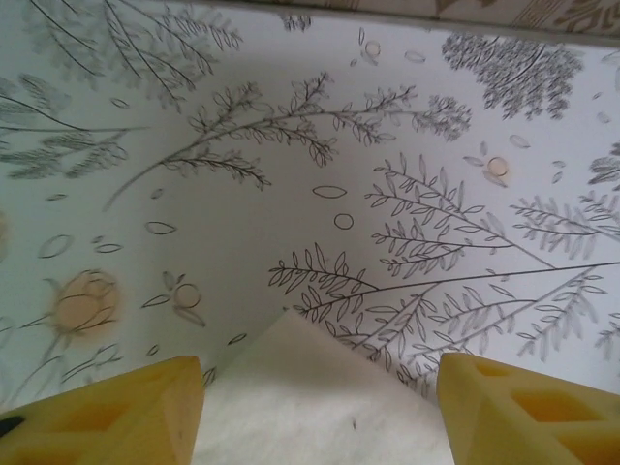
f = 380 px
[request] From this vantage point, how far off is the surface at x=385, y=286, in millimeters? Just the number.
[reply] 127
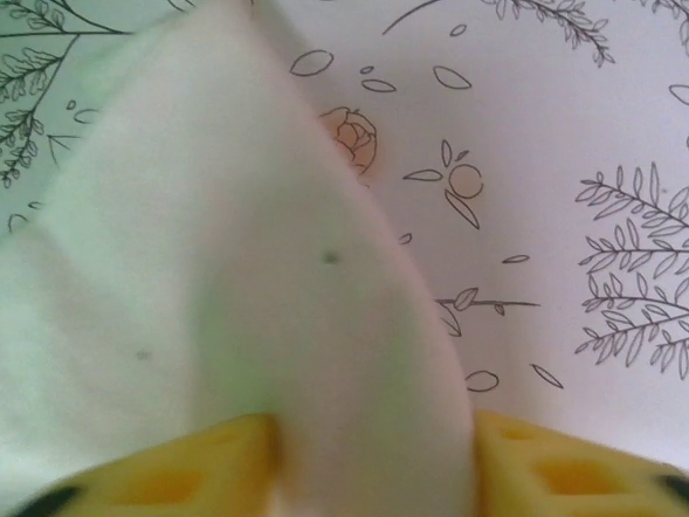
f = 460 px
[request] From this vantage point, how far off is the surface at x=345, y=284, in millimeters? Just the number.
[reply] 91
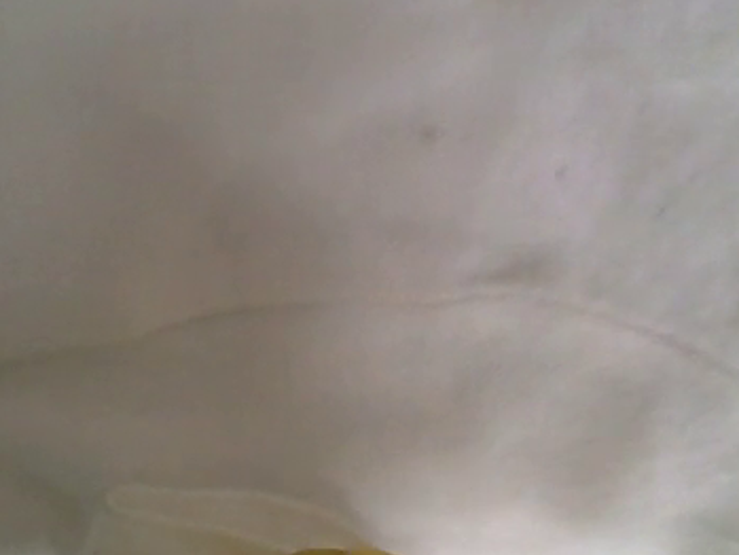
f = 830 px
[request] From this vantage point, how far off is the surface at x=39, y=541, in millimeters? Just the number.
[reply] 107
